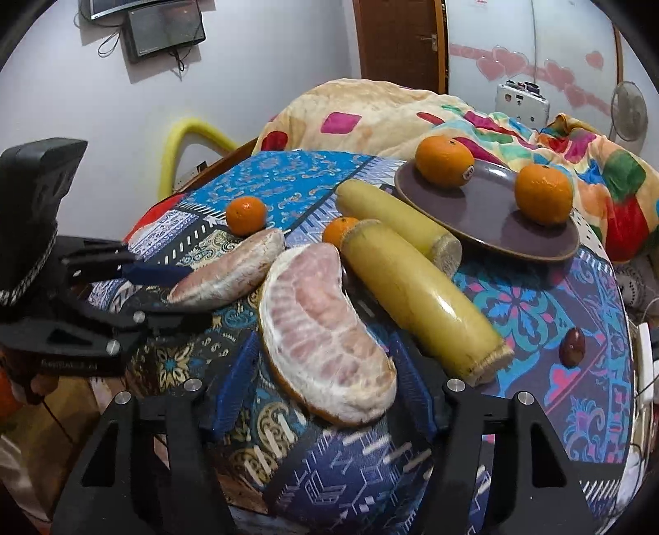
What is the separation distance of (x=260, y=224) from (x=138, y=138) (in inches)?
44.41

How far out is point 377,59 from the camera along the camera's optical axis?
6.167ft

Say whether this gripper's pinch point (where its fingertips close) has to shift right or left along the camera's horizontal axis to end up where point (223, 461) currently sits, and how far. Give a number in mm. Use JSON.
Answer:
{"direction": "left", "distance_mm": 50}

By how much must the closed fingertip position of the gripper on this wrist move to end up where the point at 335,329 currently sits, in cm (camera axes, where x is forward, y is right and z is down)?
(-1.4, 0.5, -1.1)

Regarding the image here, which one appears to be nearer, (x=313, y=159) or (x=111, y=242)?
(x=111, y=242)

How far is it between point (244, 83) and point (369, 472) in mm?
1710

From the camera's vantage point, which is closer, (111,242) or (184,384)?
(184,384)

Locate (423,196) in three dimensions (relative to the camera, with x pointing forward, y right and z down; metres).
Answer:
(0.215, 0.094, -0.071)

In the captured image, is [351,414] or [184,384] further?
[351,414]

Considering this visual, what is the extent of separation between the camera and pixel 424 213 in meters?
0.17

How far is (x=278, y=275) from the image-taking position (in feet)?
0.47

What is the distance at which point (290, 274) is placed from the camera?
0.461 ft

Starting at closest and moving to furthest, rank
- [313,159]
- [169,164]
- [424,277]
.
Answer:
[424,277]
[313,159]
[169,164]

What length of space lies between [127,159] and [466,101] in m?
2.18

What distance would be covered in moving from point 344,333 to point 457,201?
18.2cm

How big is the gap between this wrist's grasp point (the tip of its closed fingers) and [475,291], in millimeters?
103

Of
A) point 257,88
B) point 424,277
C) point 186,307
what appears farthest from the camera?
point 257,88

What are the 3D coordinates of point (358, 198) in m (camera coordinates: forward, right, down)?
(0.186, 0.027, -0.056)

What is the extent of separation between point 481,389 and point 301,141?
67.2cm

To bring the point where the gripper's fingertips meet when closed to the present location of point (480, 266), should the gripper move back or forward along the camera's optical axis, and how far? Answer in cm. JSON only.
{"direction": "forward", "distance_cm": 2.9}

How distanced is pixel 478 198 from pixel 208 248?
26.5 centimetres

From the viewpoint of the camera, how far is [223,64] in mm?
986

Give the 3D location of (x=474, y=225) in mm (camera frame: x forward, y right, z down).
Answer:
(185, 128, -40)

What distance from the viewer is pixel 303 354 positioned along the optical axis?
0.356ft

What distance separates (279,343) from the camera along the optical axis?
0.374 ft

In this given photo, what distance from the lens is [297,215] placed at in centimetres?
23.1

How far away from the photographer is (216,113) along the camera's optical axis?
1.12 meters
